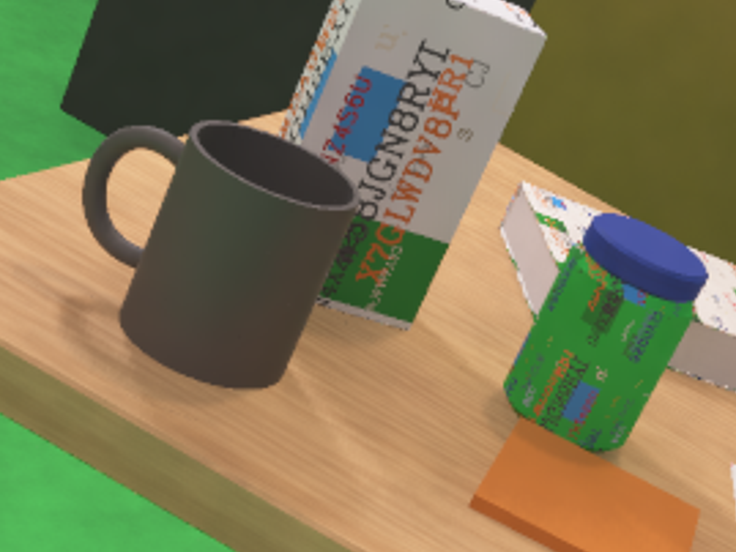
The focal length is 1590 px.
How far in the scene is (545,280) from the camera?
0.922m

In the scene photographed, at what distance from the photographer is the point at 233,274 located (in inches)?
26.38

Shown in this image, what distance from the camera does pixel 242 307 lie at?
26.62 inches

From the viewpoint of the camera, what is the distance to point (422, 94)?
76.7 centimetres

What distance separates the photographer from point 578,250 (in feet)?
2.512

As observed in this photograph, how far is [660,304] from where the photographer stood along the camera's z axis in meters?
0.743
